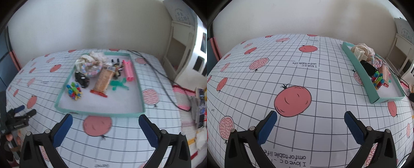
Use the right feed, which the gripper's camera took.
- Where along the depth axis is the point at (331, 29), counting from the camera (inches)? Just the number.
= 15.7
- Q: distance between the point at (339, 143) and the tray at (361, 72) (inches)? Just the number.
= 7.5
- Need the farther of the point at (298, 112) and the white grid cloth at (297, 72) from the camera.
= white grid cloth at (297, 72)
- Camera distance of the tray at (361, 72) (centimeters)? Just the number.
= 19.1
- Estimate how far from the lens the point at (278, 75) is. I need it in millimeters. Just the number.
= 178
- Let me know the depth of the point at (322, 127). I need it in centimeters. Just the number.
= 11.8
